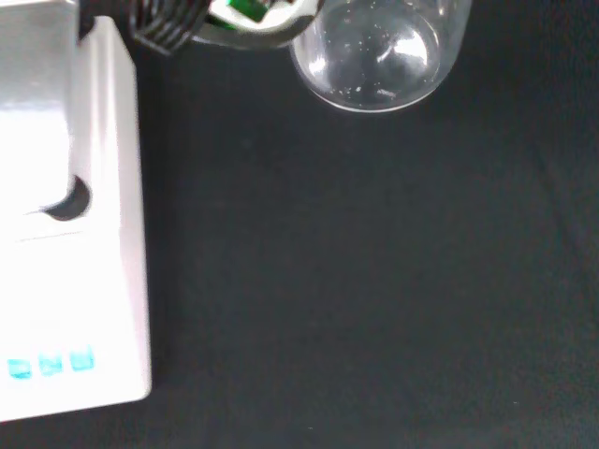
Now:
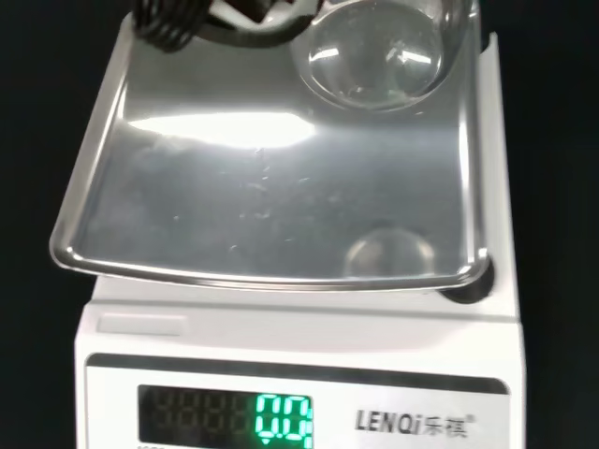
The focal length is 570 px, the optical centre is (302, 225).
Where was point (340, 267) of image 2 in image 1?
out of view
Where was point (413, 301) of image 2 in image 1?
[41, 228]
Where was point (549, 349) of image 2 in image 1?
[184, 253]
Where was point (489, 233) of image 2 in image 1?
[96, 168]
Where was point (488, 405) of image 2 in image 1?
[99, 290]
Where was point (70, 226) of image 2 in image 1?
out of view
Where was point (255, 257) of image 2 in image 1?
out of view
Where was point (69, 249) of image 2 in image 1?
out of view
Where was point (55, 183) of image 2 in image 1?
out of view
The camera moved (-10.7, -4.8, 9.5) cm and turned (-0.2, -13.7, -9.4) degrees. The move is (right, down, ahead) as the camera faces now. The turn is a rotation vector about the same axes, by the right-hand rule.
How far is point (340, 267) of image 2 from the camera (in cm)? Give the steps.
Match in image 1: out of view, so can't triangulate
Estimated depth ~ 23.1 cm
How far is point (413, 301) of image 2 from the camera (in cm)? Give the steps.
Match in image 1: (41, 228)
Lens distortion: small
Without the rotation = (41, 228) rotated by (0.2, 13.7, 9.4) degrees = (195, 197)
Shift in x = 195 - 413 = -218 px
Pixels from centre = 195 - 302 = -107 px
Depth = (focal length * move right - pixels from centre * move ahead) / shift = (570 * (-10.7) - (-107) * 9.5) / (-218) = (-6099 - (-1016.5)) / (-218) = -5082.5 / (-218) = 23.3 cm
